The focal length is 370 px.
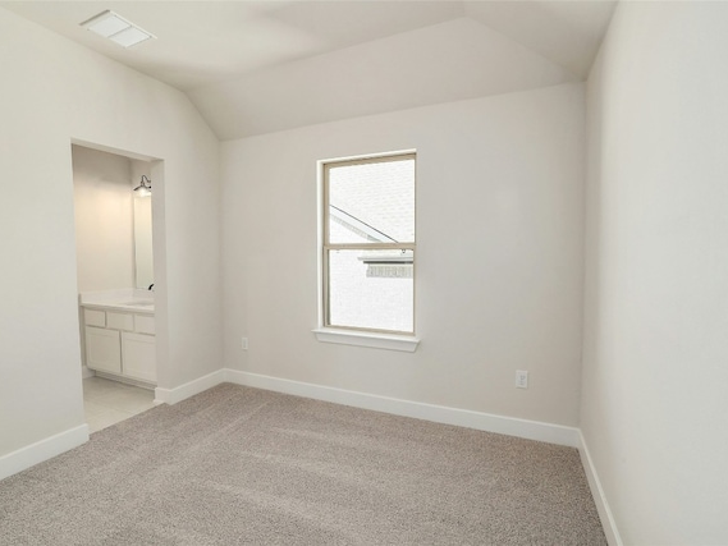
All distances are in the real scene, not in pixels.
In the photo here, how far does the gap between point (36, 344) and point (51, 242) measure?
645 millimetres

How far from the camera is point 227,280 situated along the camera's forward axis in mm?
3668

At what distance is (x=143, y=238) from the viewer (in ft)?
14.1

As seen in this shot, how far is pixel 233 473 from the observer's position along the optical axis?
2188mm

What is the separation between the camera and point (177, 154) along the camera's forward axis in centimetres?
319

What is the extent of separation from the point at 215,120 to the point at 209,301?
1.68 m

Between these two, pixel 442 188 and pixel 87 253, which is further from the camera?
pixel 87 253

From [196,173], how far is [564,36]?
297 cm

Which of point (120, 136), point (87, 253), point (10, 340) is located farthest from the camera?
point (87, 253)

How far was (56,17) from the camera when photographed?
2.17m

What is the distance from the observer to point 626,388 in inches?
58.4

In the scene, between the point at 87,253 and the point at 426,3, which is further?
the point at 87,253

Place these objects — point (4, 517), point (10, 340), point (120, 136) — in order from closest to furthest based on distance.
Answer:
point (4, 517) < point (10, 340) < point (120, 136)

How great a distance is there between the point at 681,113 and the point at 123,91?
329 cm

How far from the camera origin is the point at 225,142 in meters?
3.59

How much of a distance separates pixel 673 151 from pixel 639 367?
749mm

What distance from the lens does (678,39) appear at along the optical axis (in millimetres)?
1046

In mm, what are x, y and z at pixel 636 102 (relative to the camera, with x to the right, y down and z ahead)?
(1016, -635, 1393)

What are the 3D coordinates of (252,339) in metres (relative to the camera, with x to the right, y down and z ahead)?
(-1.07, 0.64, 3.57)

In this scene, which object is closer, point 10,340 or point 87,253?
point 10,340

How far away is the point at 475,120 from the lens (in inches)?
103

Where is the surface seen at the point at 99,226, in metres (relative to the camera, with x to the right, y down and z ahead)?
(-2.87, -0.50, 4.01)

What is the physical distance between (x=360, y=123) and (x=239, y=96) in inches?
41.6
